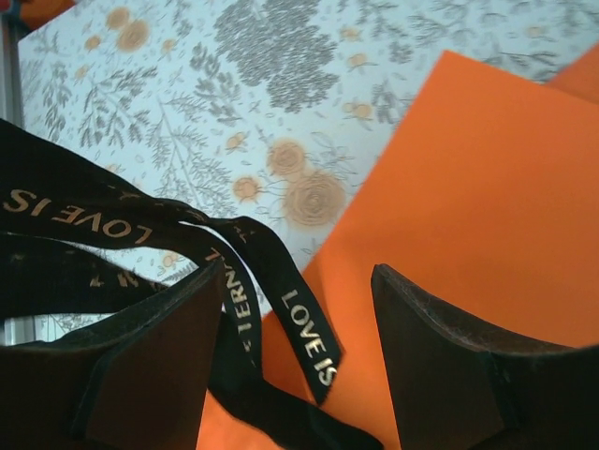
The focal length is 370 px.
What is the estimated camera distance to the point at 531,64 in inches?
9.87

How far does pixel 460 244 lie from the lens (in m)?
0.190

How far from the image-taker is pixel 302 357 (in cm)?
19.8

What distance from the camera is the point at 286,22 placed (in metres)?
0.327

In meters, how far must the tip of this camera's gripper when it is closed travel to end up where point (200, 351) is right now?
0.050

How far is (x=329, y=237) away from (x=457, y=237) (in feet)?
0.227

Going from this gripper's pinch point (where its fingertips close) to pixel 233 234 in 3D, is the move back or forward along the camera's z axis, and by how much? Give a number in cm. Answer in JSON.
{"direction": "forward", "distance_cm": 4.2}

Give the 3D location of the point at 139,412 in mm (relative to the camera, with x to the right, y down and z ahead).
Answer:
(-33, 38, 74)

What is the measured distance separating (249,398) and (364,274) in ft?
0.293

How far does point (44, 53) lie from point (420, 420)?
52.6 centimetres

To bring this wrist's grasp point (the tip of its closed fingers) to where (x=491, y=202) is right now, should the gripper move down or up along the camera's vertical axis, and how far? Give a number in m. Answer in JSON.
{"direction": "up", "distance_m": 0.030}

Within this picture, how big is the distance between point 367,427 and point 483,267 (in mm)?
99

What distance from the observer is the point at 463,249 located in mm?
189

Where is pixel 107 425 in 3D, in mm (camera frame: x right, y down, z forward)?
(-35, 36, 65)

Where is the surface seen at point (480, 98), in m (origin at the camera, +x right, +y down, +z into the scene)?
(0.096, -0.067, 0.196)

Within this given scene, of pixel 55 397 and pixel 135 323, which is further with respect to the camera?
pixel 135 323

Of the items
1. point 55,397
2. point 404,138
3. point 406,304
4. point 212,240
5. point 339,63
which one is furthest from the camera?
point 339,63

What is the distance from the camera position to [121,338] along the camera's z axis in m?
0.072

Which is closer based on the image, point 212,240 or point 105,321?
point 105,321

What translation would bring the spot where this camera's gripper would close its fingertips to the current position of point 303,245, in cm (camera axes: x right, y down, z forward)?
(0.3, -0.4, 11.1)

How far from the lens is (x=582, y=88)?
21.0 cm

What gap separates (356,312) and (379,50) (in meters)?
0.209

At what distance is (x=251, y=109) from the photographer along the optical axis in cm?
31.0

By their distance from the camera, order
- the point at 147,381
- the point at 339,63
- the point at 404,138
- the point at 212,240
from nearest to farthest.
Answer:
1. the point at 147,381
2. the point at 212,240
3. the point at 404,138
4. the point at 339,63

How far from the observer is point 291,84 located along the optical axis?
30.5 centimetres

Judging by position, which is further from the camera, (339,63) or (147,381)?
(339,63)

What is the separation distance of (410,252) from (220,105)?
21.4 cm
